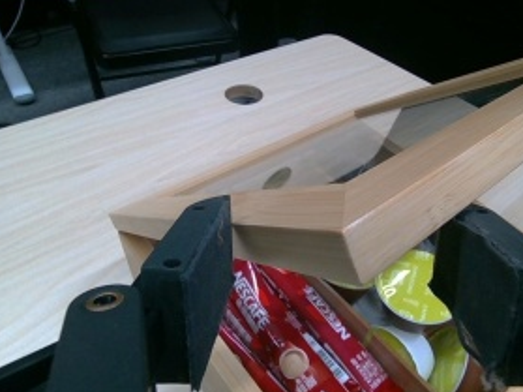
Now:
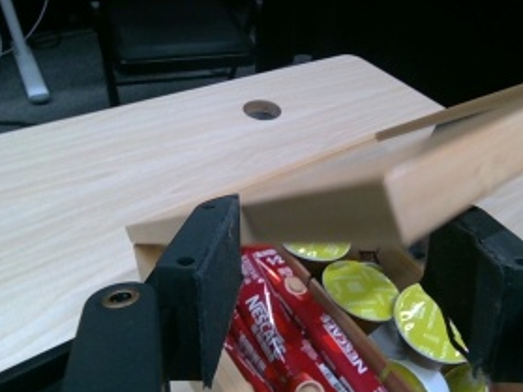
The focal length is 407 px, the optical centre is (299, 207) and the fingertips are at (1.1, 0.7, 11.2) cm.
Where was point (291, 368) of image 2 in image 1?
[275, 338]
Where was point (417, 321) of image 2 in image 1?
[397, 287]
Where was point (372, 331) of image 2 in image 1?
[355, 300]
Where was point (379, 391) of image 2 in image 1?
[362, 354]
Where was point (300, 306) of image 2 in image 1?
[284, 279]
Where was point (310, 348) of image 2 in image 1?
[294, 319]
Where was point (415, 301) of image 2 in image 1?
[397, 269]
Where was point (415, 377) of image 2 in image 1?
[397, 341]
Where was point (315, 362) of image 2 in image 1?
[299, 332]
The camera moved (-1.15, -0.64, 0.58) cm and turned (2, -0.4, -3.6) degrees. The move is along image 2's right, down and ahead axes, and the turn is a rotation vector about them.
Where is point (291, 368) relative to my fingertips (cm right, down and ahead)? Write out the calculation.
Same point in image 1: (275, 338)
Lens distortion: small
With the camera's turn undone = (275, 338) rotated by (-2, 0.4, 3.6) degrees = (269, 352)
Shift in x = 269 − 291 = -22 px
Pixels from centre = 269 − 299 = -30 px
Depth = (focal length × move right − pixels from centre × move ahead) ÷ shift = (407 × (-1.15) − (-30) × 0.58) ÷ (-22) = (-468.05 − (-17.4)) ÷ (-22) = -450.65 ÷ (-22) = 20.5 cm
Right of the camera = (x − centre x) × depth ÷ focal length = (291 − 299) × 20.5 ÷ 407 = -0.4 cm
Down from the camera = (y − centre y) × depth ÷ focal length = (368 − 207) × 20.5 ÷ 407 = 8.1 cm
From the fingertips = (right, down, depth) − fingertips = (-0.4, 8.1, 20.5) − (1.1, 0.7, 11.2) = (-1.5, 7.4, 9.3) cm
If I closed now, would that point be between the fingertips? no
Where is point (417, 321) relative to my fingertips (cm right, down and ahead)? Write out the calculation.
Same point in image 1: (397, 287)
Lens distortion: small
With the camera's turn undone = (397, 287) rotated by (-2, 0.4, 3.6) degrees = (395, 308)
Shift in x = 395 − 417 = -22 px
Pixels from centre = 395 − 299 = 96 px
Depth = (focal length × move right − pixels from centre × move ahead) ÷ shift = (407 × (-1.15) − 96 × 0.58) ÷ (-22) = (-468.05 − 55.68) ÷ (-22) = -523.73 ÷ (-22) = 23.8 cm
Right of the camera = (x − centre x) × depth ÷ focal length = (417 − 299) × 23.8 ÷ 407 = 6.9 cm
Down from the camera = (y − centre y) × depth ÷ focal length = (321 − 207) × 23.8 ÷ 407 = 6.7 cm
From the fingertips = (right, down, depth) − fingertips = (6.9, 6.7, 23.8) − (1.1, 0.7, 11.2) = (5.8, 6.0, 12.6) cm
If I closed now, would that point be between the fingertips? no
